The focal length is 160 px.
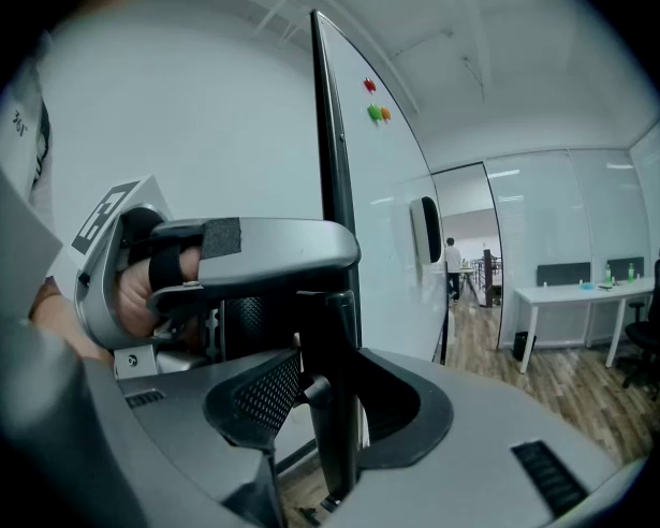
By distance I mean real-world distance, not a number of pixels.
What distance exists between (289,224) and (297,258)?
1.5 cm

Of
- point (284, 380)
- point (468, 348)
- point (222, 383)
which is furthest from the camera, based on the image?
point (468, 348)

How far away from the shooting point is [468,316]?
2419 mm

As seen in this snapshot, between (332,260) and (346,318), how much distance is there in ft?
0.105

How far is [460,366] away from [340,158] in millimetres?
2156

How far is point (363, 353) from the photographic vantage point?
0.278 ft

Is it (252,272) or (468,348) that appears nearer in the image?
(252,272)

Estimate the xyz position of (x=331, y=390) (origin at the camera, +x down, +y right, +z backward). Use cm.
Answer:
(8.0, 0.0, -8.7)

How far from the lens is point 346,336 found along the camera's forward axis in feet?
0.269

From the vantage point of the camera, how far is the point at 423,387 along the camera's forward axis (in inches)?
1.99

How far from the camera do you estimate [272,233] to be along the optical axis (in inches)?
2.54

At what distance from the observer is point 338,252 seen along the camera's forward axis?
75 millimetres

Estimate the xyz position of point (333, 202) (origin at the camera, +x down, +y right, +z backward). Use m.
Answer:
(-0.037, 0.002, -0.094)

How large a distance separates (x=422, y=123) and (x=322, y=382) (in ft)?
9.801

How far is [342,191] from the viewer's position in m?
0.094

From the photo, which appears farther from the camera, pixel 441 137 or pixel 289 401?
pixel 441 137

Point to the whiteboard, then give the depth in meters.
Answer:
(333,155), 0.094 meters

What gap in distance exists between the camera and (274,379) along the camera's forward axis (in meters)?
0.070
